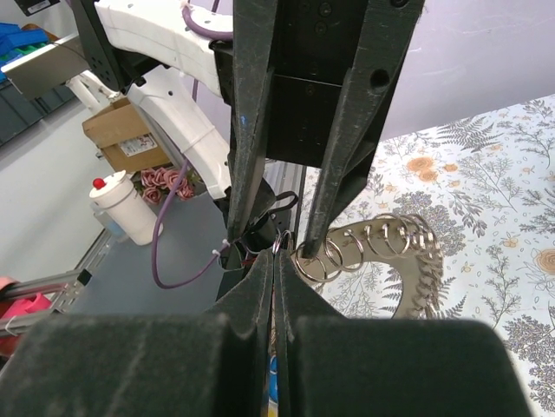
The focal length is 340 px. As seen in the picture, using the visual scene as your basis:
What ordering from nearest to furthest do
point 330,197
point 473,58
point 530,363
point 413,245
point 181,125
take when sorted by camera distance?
point 330,197 < point 413,245 < point 530,363 < point 181,125 < point 473,58

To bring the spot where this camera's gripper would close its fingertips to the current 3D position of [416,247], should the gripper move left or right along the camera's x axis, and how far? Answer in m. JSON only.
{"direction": "right", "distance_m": 0.072}

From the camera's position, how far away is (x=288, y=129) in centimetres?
18.9

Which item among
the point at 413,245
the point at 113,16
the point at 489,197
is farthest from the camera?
the point at 489,197

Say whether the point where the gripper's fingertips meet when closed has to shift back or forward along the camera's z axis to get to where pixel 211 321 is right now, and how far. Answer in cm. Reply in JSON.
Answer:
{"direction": "back", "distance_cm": 11.4}

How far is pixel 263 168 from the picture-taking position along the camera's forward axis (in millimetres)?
177

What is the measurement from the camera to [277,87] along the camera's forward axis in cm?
17.5

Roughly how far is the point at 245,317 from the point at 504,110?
74.8 cm

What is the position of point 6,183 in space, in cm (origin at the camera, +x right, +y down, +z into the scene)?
(-163.5, -17.2, 203.0)

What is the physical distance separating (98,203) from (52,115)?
7.165 feet

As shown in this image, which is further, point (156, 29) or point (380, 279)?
point (380, 279)

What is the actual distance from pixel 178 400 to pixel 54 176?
2.768m

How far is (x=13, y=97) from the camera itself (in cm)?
215.2

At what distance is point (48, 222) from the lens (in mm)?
2218

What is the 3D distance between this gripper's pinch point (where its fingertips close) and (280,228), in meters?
0.474

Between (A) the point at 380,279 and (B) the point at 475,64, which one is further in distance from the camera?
(B) the point at 475,64

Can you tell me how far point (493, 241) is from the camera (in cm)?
44.1

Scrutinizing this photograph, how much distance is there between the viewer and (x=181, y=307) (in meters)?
0.585

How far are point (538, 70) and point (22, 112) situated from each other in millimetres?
2675

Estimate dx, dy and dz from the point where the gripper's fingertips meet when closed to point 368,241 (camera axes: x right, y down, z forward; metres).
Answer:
(0.046, -0.005, 0.019)

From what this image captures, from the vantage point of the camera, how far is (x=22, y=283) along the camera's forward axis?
84.5cm

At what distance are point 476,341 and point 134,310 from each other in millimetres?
680

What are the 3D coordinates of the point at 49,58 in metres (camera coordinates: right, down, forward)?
(-0.565, -0.380, 0.834)

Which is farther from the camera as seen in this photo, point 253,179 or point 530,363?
point 530,363

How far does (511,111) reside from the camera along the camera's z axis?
0.632 metres

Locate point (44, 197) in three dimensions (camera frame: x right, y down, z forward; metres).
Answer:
(-1.544, -0.097, 2.233)

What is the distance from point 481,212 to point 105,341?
545mm
